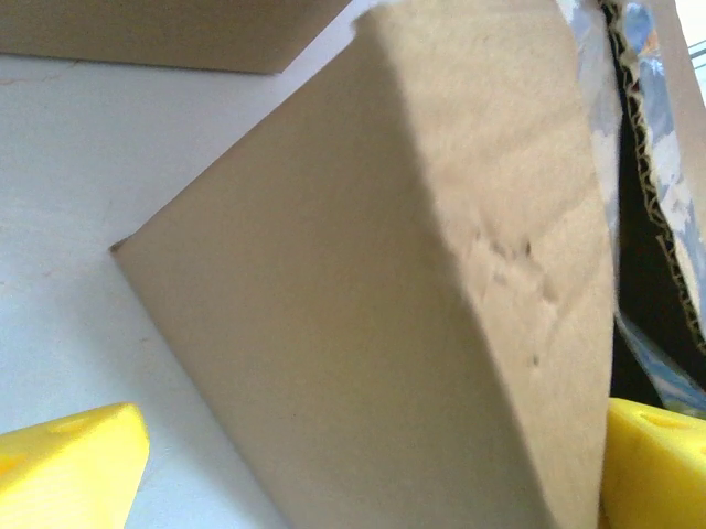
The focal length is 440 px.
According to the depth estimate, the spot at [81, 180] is 16.9 centimeters from the camera.
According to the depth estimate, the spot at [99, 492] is 7.9 centimeters from the camera.
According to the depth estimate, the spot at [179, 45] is 17.8 centimeters from the camera.
